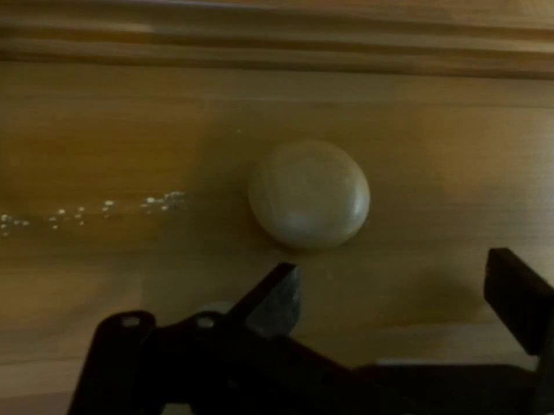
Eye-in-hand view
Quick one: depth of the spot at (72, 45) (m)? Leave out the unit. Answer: 0.197
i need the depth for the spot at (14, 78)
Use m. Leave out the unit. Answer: 0.191
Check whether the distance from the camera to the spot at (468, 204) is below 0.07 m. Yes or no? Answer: no
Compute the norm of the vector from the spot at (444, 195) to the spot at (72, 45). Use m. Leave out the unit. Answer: 0.178
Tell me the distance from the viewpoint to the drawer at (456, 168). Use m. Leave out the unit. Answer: 0.189
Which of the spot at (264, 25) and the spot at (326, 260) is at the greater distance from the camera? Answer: spot at (264, 25)
